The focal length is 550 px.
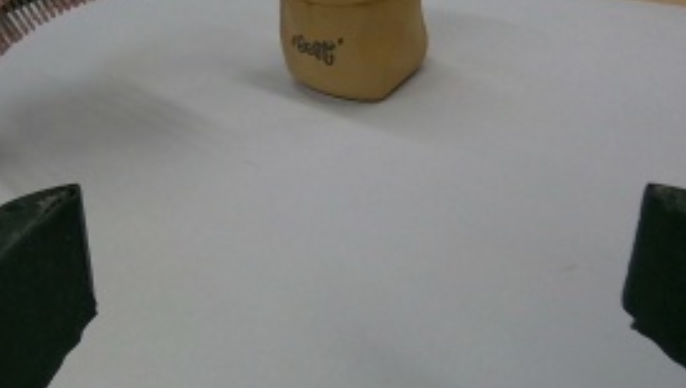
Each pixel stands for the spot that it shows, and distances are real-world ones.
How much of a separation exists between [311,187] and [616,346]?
13.7 centimetres

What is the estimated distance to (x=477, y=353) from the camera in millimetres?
182

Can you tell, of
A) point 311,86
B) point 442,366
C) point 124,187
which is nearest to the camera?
point 442,366

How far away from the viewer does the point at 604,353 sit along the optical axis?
17.6 centimetres

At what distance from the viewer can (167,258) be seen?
23.6 cm

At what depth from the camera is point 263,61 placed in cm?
36.5

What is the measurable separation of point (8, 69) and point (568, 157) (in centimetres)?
42.4

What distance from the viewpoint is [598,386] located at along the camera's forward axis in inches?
6.66

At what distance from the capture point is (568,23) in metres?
0.341

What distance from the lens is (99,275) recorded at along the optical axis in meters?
0.234

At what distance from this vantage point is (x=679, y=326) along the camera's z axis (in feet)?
0.290

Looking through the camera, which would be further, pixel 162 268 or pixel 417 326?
pixel 162 268

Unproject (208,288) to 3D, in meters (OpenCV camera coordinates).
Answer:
(-0.054, 0.038, 0.219)

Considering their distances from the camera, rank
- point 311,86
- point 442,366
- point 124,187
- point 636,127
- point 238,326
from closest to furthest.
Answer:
point 442,366 < point 238,326 < point 636,127 < point 124,187 < point 311,86

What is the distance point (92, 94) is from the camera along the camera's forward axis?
36.9 cm

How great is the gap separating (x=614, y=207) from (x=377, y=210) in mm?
93

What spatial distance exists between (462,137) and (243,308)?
0.133 m

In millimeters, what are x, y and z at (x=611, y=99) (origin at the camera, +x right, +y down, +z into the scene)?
(131, -47, 275)

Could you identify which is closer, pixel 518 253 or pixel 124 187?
pixel 518 253

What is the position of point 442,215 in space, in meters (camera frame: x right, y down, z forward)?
(0.041, 0.009, 0.231)

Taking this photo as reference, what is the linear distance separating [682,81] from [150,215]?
0.268m

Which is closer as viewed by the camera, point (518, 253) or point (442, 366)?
point (442, 366)

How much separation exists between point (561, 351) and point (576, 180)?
84 mm
